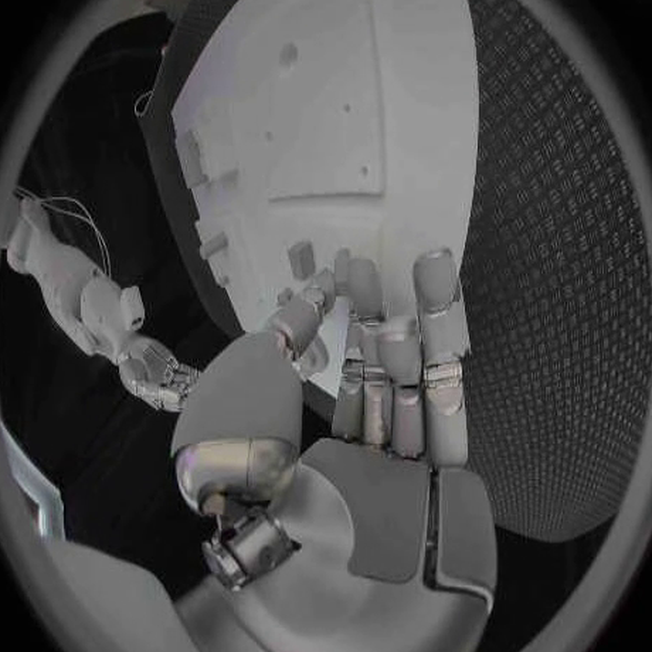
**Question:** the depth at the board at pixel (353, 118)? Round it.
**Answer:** 8 centimetres

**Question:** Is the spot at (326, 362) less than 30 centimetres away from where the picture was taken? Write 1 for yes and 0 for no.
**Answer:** 1

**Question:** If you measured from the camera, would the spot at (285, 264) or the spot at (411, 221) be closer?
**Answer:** The spot at (411, 221)

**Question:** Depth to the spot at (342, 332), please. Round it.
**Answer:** 19 centimetres

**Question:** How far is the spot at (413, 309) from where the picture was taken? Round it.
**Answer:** 13 centimetres

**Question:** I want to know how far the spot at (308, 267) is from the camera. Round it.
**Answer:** 15 centimetres

